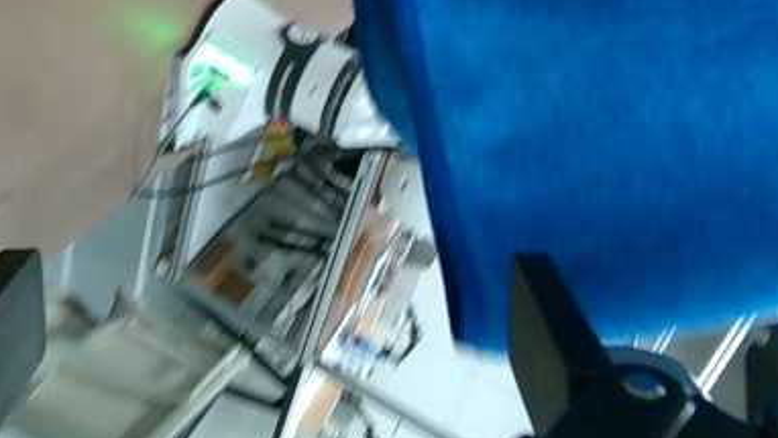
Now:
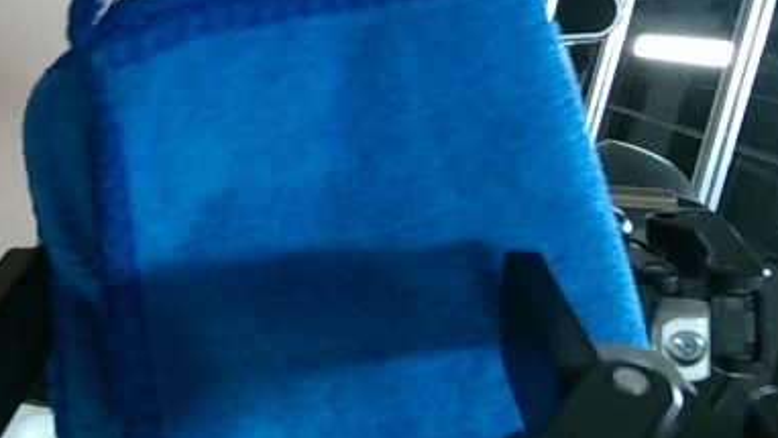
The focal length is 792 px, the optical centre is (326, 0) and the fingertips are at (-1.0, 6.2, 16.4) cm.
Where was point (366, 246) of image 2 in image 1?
out of view
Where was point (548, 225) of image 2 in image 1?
out of view
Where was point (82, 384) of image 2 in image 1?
[379, 49]
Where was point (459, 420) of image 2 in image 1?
[673, 110]
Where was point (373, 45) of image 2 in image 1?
out of view
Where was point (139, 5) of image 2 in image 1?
out of view
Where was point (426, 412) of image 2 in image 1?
[643, 100]
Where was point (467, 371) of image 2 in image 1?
[684, 74]
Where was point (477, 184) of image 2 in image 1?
out of view
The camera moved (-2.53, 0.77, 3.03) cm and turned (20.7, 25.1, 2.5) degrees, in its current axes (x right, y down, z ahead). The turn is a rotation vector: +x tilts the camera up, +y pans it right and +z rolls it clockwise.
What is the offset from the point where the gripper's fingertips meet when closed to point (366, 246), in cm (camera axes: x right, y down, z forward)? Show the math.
In image 1: out of view, so can't triangulate
Depth by eye ≈ 15.0 cm
Right of the camera = (x - centre x) × depth / focal length = (366 - 326) × 15.0 / 792 = 0.8 cm
Down from the camera = (y - centre y) × depth / focal length = (246 - 0) × 15.0 / 792 = 4.7 cm
From the fingertips = (right, down, depth) - fingertips = (0.8, 4.7, 15.0) - (-1.0, 6.2, 16.4) = (1.8, -1.5, -1.4) cm
If I closed now, would that point be between the fingertips? maybe
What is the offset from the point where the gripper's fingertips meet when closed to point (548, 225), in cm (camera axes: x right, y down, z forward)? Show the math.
In image 1: out of view, so can't triangulate
Depth by eye ≈ 15.3 cm
Right of the camera = (x - centre x) × depth / focal length = (548 - 326) × 15.3 / 792 = 4.3 cm
Down from the camera = (y - centre y) × depth / focal length = (225 - 0) × 15.3 / 792 = 4.3 cm
From the fingertips = (right, down, depth) - fingertips = (4.3, 4.3, 15.3) - (-1.0, 6.2, 16.4) = (5.3, -1.9, -1.1) cm
If I closed now, would that point be between the fingertips? no
